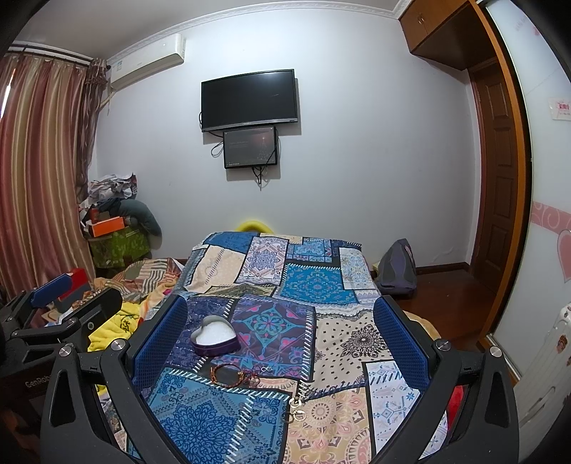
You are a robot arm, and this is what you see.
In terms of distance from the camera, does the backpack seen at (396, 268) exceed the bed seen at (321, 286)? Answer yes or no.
yes
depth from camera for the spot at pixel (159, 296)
717 mm or so.
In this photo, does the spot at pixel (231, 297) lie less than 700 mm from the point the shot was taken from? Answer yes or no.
yes
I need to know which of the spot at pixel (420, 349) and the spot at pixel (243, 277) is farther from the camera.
My answer is the spot at pixel (243, 277).
